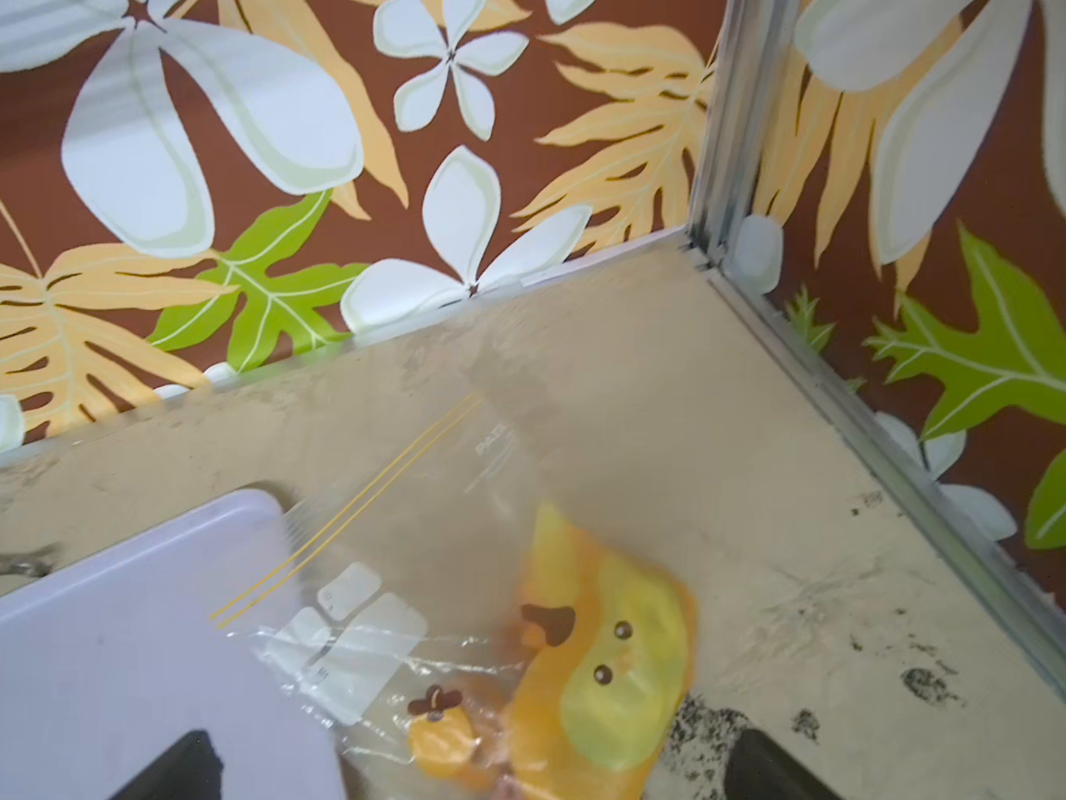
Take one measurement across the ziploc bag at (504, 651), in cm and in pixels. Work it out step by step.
Real size ≈ 14.0 cm
Opposite edges: (373, 785), (606, 547)
Apparent size = √((606 - 373)² + (785 - 547)²) = 333 px
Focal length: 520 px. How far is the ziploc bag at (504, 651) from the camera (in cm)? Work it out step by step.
Depth = focal length × real size / apparent size = 520 × 14.0 / 333 = 21.9 cm
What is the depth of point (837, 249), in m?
0.370
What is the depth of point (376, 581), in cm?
24.5
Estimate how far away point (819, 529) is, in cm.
29.2
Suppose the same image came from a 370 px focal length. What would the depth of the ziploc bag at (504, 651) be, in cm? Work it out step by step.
Depth = focal length × real size / apparent size = 370 × 14.0 / 333 = 15.6 cm
